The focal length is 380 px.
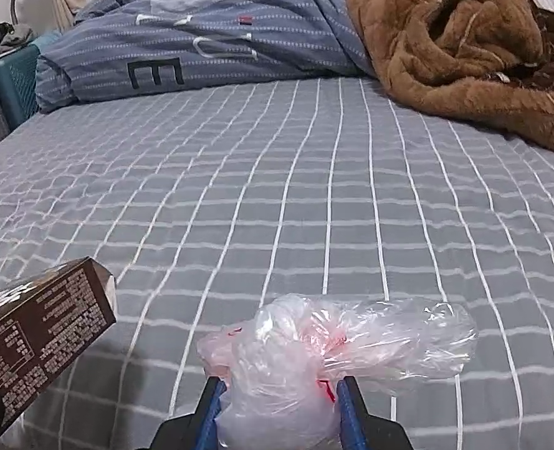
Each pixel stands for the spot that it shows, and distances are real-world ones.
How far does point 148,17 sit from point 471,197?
92.2 cm

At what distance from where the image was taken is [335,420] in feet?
0.338

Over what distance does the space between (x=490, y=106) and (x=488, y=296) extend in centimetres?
44.0

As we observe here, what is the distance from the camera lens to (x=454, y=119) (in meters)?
0.652

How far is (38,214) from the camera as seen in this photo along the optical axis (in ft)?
1.587

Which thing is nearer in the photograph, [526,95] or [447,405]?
[447,405]

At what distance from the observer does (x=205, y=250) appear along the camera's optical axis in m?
0.371

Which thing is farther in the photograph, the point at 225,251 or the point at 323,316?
the point at 225,251

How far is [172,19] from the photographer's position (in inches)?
35.13

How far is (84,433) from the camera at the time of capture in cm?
22.9

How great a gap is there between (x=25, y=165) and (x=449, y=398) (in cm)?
83.6

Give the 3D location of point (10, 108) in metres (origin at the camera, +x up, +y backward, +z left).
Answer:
(0.425, -1.002, 0.861)

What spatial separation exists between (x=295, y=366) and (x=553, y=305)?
0.291 m

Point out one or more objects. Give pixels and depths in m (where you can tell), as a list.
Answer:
- crumpled clear plastic bag (326,363)
- brown fleece blanket (482,52): 0.647 m
- blue striped duvet (214,39): 0.872 m
- bed (338,201): 0.417 m

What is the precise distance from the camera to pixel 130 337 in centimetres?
28.0

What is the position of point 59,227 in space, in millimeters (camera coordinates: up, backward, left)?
(7, -435, 276)

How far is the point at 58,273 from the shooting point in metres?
0.187

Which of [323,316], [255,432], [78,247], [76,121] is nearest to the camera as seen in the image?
[255,432]
